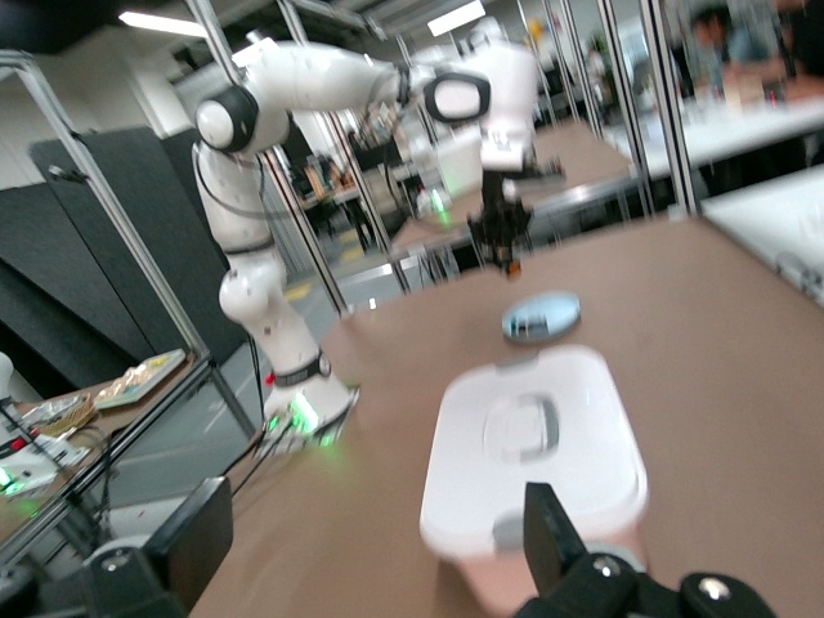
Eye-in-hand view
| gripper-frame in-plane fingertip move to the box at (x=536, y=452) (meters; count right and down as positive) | 0.150, 0.144 |
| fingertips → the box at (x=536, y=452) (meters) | 0.431 |
